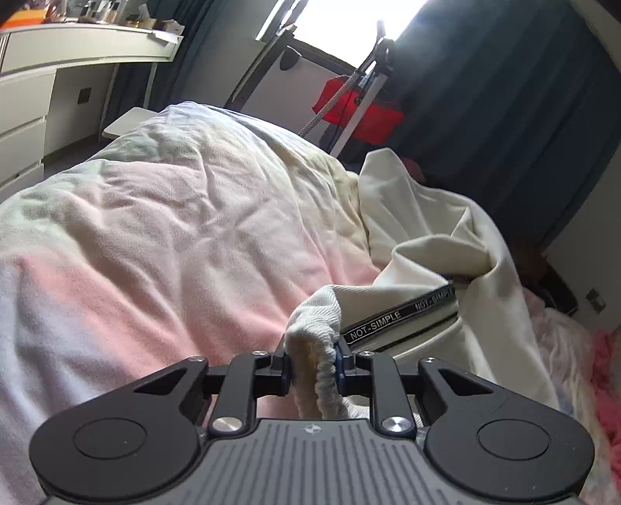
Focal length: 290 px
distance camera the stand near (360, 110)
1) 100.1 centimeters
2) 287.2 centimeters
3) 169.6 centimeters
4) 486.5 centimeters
1)
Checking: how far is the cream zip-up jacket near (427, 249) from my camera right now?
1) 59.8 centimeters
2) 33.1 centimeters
2)
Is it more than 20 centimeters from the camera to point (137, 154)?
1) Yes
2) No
1)
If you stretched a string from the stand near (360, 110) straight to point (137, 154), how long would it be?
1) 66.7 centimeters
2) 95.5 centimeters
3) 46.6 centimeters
2)
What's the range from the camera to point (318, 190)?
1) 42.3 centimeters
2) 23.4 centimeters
1)
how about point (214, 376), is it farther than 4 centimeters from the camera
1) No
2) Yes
2)
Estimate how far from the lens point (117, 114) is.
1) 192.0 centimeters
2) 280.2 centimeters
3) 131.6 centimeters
3)
